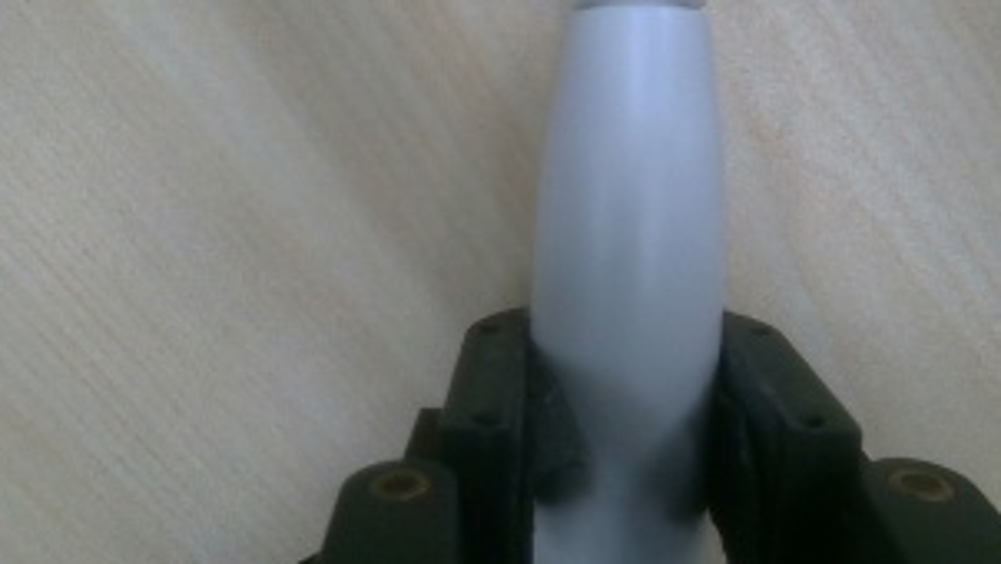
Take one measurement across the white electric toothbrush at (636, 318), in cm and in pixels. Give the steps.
Real size: about 2.2 cm
Edge pixels: (531, 317), (720, 319)
Apparent size = sqrt((720 - 531)^2 + (319 - 317)^2) = 189 px
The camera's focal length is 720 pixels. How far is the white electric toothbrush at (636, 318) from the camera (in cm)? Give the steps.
Distance = focal length * real size / apparent size = 720 * 2.2 / 189 = 8.4 cm
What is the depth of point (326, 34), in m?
0.103
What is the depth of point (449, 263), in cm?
11.2
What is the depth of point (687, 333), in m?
0.083
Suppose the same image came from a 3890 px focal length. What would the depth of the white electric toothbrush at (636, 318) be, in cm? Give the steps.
Distance = focal length * real size / apparent size = 3890 * 2.2 / 189 = 45.3 cm
